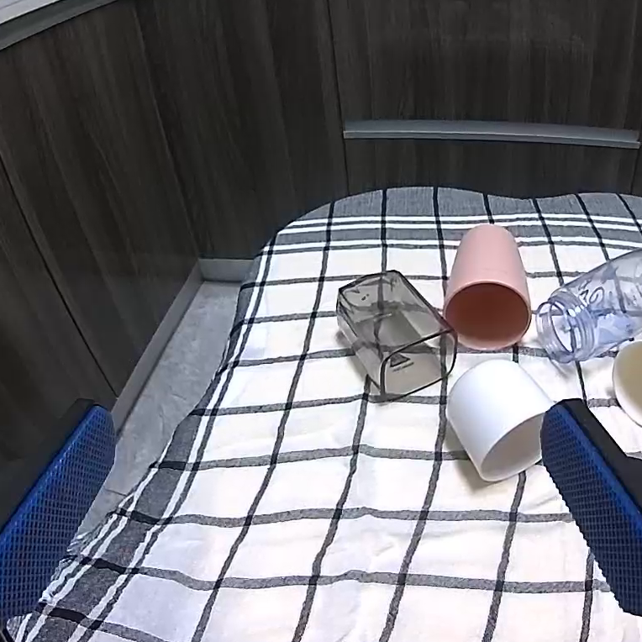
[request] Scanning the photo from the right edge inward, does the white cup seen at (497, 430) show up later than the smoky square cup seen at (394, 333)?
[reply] no
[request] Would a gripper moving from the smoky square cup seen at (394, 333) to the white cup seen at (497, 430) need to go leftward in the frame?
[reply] no
